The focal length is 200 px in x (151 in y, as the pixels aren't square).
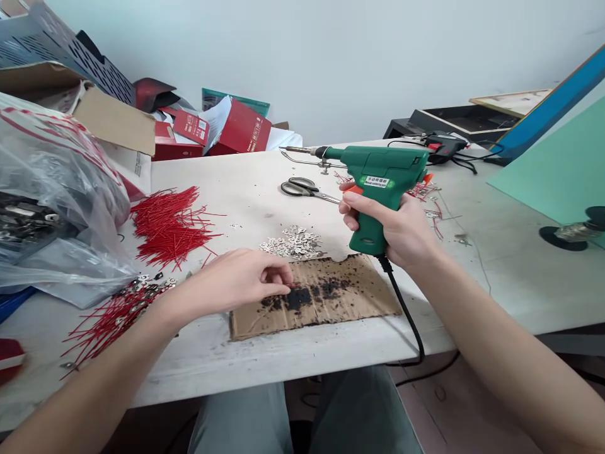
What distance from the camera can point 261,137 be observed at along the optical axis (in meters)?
0.967

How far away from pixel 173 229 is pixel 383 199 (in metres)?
0.327

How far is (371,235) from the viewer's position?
0.242 meters

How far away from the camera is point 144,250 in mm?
301

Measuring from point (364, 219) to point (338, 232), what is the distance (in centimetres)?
10.7

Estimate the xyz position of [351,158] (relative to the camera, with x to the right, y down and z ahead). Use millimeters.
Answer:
(56, -104, 240)

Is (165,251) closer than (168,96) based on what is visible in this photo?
Yes

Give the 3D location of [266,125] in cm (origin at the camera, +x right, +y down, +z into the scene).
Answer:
(-18.3, -67.4, 100.2)

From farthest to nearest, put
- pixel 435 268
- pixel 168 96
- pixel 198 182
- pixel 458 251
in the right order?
1. pixel 168 96
2. pixel 198 182
3. pixel 458 251
4. pixel 435 268

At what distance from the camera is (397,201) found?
0.760ft

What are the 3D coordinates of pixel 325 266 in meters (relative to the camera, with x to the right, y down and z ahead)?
(0.032, 0.076, 0.298)

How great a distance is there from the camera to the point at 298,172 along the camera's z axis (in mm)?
476

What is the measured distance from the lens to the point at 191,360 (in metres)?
0.212

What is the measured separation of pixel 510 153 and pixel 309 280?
617 millimetres

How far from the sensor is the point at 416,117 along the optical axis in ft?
3.012

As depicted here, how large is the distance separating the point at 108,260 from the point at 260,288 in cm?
20.0

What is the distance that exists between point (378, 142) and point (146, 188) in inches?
22.95

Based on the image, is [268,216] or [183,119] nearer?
[268,216]

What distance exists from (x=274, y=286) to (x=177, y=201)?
30.5 centimetres

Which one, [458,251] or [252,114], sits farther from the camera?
[252,114]

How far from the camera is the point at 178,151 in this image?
78.3 centimetres

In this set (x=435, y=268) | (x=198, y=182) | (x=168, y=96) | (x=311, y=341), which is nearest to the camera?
(x=435, y=268)

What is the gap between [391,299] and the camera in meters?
0.273
